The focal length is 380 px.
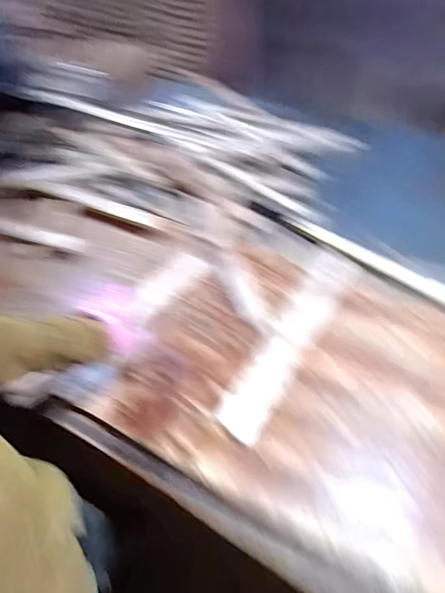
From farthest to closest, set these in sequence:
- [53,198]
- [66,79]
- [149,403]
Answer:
[66,79] → [53,198] → [149,403]

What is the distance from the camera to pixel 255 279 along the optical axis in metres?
0.824

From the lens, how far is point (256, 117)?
1.411 m

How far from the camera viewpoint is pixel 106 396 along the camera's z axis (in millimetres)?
646

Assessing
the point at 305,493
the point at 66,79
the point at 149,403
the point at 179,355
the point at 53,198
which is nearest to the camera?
the point at 305,493

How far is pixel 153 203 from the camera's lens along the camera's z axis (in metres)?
1.033

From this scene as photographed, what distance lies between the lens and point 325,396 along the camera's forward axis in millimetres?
639

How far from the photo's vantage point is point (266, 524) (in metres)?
0.518

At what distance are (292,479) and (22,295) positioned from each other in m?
0.636

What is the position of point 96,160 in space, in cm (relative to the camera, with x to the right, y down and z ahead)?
(-37.0, -40.1, 112.6)

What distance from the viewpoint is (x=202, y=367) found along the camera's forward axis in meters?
0.681

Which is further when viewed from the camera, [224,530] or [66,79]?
[66,79]

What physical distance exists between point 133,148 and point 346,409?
37.56 inches

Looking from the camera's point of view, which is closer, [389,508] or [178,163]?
[389,508]

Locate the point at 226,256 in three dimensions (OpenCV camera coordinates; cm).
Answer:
(0.9, -9.0, 85.5)

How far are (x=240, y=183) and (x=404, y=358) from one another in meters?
0.625

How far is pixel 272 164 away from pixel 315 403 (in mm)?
793

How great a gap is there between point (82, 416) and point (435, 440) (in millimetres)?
563

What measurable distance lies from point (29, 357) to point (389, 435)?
0.535 metres

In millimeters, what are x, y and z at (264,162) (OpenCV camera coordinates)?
(127, -405, 1160)

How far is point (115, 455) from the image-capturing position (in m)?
0.599

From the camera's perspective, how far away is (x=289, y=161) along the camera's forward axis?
3.909 feet

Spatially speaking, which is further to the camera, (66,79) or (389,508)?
(66,79)
